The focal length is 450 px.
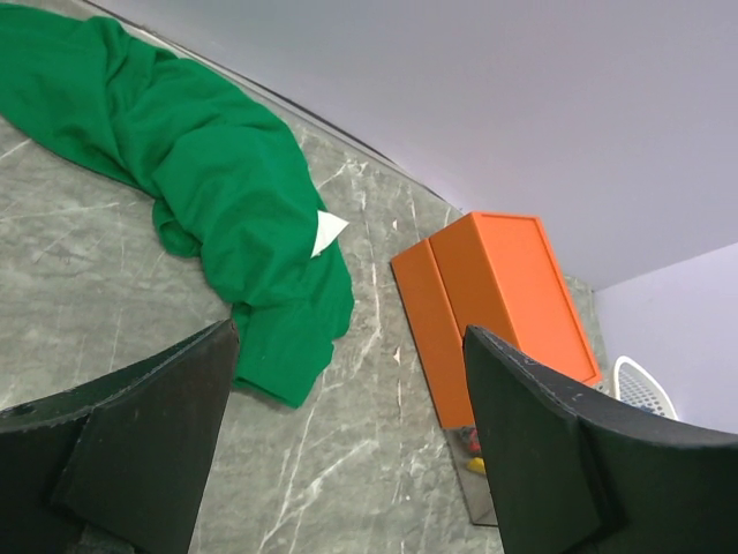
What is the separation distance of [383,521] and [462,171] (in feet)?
1.694

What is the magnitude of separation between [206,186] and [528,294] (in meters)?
0.373

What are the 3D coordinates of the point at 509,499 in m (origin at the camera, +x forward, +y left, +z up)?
(0.102, -0.032, -0.050)

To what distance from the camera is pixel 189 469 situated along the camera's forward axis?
11.1cm

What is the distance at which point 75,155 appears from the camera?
15.58 inches

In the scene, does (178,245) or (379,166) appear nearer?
(178,245)

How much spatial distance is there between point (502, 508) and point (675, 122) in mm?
696

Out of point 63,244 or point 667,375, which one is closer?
point 63,244

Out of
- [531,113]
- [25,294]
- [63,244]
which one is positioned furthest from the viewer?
[531,113]

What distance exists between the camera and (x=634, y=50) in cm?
52.2

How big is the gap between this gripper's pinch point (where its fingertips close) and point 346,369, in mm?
370

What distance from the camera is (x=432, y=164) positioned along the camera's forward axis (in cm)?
71.6

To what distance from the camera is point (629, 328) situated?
968 millimetres

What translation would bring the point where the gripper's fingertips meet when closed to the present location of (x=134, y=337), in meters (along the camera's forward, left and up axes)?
(0.232, 0.192, -0.031)

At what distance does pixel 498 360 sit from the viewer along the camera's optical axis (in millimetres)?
110

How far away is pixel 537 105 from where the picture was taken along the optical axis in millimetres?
601

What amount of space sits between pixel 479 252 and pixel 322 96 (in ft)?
0.989

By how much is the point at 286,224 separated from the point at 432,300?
211 millimetres

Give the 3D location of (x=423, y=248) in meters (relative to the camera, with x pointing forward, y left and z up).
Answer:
(0.569, -0.071, 0.039)

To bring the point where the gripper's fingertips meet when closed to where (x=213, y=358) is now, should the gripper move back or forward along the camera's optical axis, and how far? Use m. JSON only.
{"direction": "back", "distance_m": 0.022}

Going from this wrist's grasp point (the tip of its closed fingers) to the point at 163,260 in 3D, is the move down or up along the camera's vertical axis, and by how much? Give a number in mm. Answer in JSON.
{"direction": "up", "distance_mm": 36}

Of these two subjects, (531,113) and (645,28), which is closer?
(645,28)

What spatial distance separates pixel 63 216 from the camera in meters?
0.379

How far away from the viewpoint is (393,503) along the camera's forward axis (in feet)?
1.590

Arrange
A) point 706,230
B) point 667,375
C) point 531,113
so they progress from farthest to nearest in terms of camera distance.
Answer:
point 667,375 → point 706,230 → point 531,113

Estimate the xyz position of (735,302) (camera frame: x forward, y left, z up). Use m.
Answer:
(0.831, -0.685, -0.043)

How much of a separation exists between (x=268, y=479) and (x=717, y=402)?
830 millimetres
